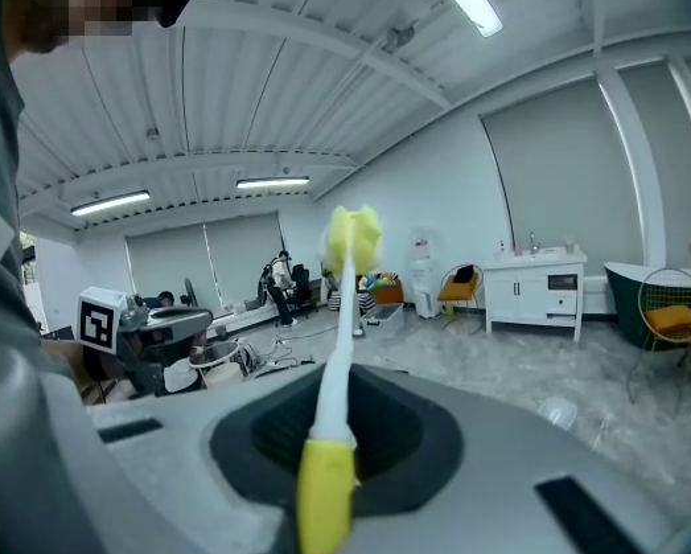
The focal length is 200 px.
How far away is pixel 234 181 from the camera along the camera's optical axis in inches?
121.32

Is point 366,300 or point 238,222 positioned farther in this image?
point 238,222

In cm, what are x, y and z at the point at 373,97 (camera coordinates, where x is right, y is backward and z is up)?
(31.6, -175.4, 202.0)

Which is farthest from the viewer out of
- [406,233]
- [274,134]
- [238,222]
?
[238,222]

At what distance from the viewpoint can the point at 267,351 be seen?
9.277ft

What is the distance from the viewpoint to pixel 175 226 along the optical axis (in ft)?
10.68

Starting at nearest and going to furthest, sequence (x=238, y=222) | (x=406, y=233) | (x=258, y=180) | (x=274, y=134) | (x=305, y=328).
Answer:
(x=274, y=134), (x=258, y=180), (x=406, y=233), (x=305, y=328), (x=238, y=222)

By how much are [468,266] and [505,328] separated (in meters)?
0.85

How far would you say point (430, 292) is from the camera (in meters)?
2.68

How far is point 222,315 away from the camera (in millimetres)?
3881

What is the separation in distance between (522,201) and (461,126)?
1.21 meters

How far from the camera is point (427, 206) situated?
2.68 meters

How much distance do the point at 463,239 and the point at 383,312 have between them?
1.49 metres

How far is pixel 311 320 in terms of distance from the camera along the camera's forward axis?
12.739ft

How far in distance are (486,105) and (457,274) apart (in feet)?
7.03

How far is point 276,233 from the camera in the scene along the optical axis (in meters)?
4.53

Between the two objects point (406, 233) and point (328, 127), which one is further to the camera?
point (406, 233)

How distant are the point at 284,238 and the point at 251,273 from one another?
1112 mm

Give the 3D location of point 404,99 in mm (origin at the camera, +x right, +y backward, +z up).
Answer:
(724, -1852, 2130)

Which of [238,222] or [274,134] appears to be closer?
[274,134]

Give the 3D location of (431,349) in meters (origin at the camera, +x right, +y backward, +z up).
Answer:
(0.927, -2.007, -0.794)

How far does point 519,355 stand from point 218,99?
3616 mm

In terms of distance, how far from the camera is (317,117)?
1967 millimetres
